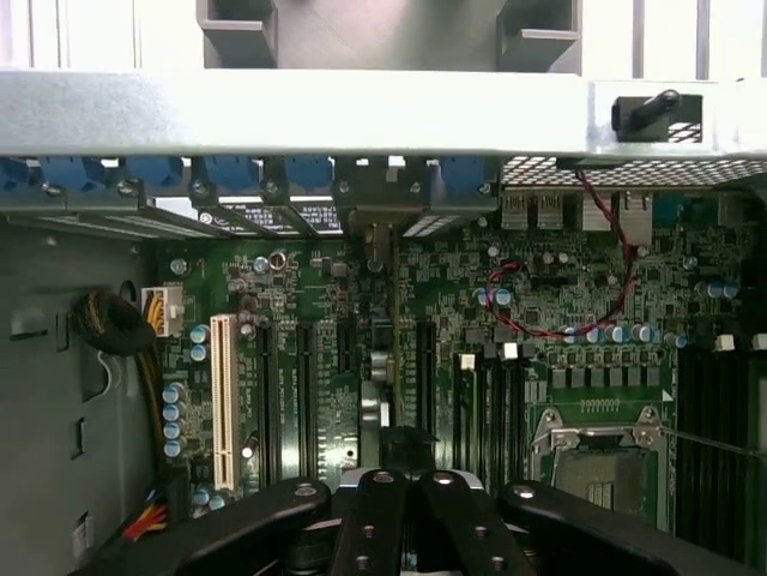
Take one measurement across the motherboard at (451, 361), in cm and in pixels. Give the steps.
True size ≈ 27.3 cm
Edge pixels: (163, 361), (678, 361)
Size in pixels = 678 − 163 = 515 px
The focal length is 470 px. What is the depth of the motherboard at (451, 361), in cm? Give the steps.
Depth = focal length × true size ÷ size in pixels = 470 × 27.3 ÷ 515 = 24.9 cm
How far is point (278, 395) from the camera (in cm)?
24.3
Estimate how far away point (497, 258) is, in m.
0.246
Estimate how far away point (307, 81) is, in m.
0.092
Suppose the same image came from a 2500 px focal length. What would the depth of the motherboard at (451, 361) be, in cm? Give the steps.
Depth = focal length × true size ÷ size in pixels = 2500 × 27.3 ÷ 515 = 132.5 cm
